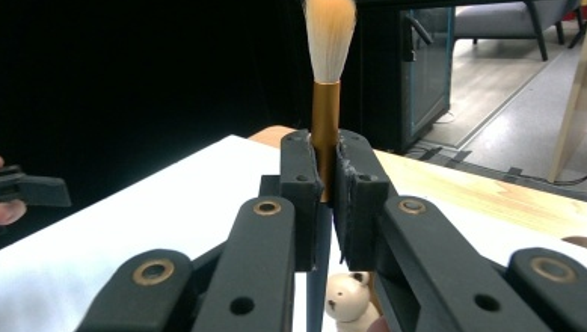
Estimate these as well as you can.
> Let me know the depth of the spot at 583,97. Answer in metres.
1.153 metres.
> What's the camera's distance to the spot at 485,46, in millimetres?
3314 millimetres.
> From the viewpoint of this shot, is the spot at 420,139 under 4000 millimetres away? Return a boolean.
True
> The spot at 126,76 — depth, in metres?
1.076 metres.
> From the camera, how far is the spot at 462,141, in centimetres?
179.6 centimetres.
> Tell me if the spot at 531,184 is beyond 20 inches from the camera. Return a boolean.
True
